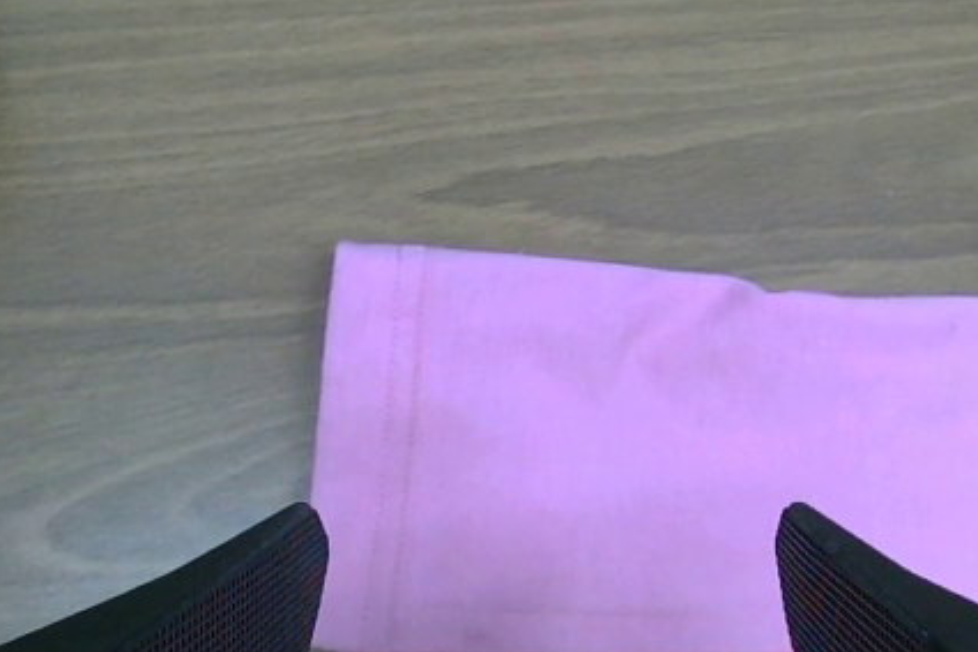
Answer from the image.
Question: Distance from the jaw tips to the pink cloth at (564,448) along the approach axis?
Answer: Roughly 66 millimeters.

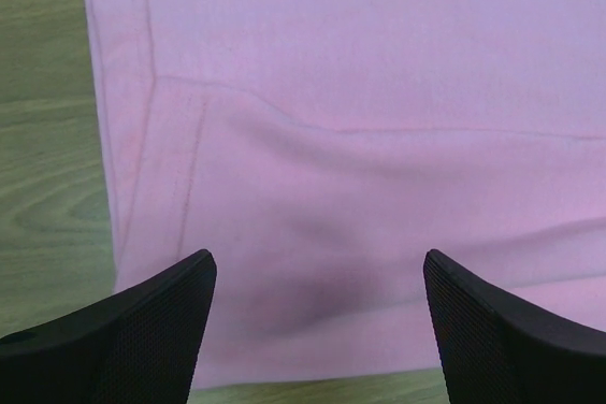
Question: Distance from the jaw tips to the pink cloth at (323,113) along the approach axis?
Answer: Roughly 79 millimeters.

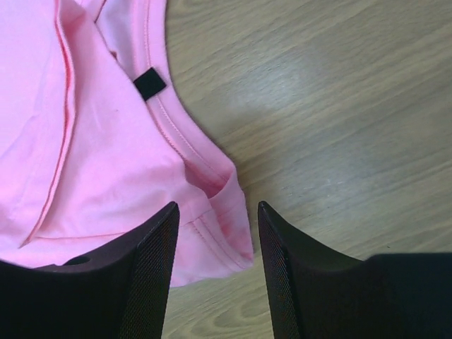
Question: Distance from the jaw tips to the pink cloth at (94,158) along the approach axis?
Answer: Roughly 53 millimeters.

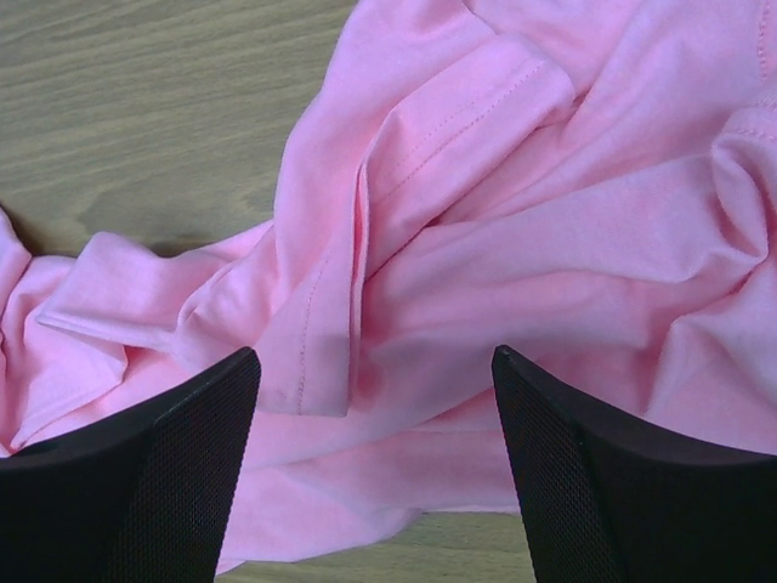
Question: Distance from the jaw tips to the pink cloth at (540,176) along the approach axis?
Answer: Roughly 56 millimeters.

